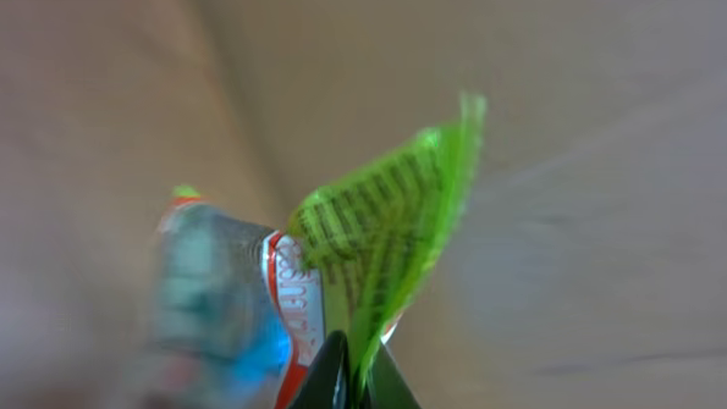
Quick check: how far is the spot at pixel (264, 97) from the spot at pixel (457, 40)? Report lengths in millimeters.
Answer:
Around 205 mm.
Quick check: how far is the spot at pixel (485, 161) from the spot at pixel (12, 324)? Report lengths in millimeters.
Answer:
Around 313 mm.
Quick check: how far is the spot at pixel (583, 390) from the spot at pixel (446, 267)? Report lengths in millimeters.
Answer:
Around 125 mm.
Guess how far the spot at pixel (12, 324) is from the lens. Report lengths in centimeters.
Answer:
22.1 cm.
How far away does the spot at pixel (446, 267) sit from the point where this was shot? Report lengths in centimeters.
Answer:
I'd estimate 32.2 cm.
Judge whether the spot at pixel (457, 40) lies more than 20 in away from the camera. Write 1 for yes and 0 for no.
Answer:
0
